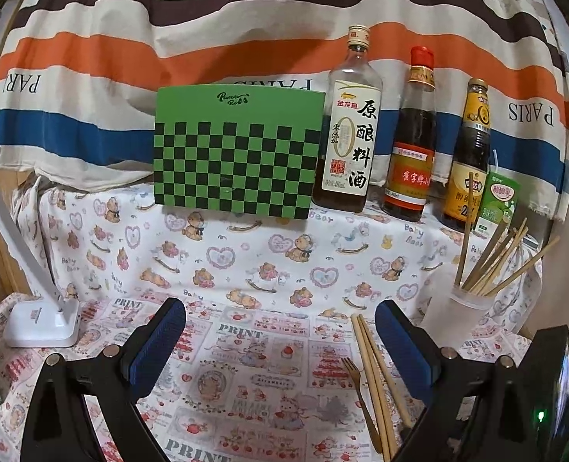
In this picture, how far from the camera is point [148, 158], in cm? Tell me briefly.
The distance from the camera to point [148, 158] is 30.2 centimetres.
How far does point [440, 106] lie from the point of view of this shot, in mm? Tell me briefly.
In this image, the depth of point [440, 106] is roughly 274 millimetres.
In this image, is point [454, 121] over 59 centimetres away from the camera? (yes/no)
No.
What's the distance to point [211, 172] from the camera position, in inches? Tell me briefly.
Seen from the camera, point [211, 172] lies at a depth of 9.1 inches.
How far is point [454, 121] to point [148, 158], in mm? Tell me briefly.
From point [454, 121] to point [148, 158] it is 464 millimetres.
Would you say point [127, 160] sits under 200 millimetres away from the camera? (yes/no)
No.
